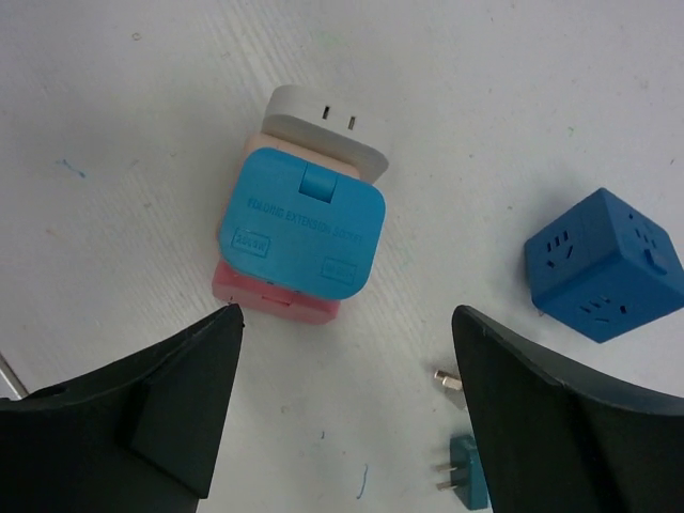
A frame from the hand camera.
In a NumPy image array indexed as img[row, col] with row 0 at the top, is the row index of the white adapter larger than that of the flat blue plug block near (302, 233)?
No
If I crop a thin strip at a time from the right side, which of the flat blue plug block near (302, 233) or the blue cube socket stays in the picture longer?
The flat blue plug block
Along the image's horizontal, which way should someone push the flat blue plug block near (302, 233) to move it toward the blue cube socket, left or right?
Right
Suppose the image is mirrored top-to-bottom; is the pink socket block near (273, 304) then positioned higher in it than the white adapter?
Yes
